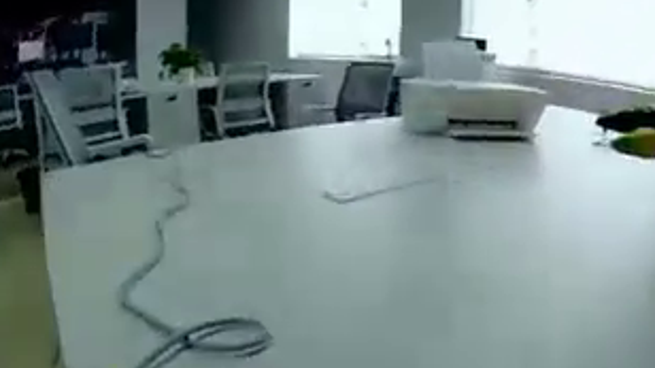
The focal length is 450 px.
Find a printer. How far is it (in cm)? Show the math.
Position in the image: (439, 107)
Opposite edges: (399, 106), (542, 113)
Size in the image = √((542 - 399)² + (113 - 106)²) = 143 px
Actual size ≈ 44.7 cm
Distance = focal length × actual size / size in the image = 450 × 44.7 / 143 = 140.7 cm
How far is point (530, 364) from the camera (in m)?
0.336
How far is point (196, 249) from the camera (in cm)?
52.4
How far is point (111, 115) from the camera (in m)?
2.586
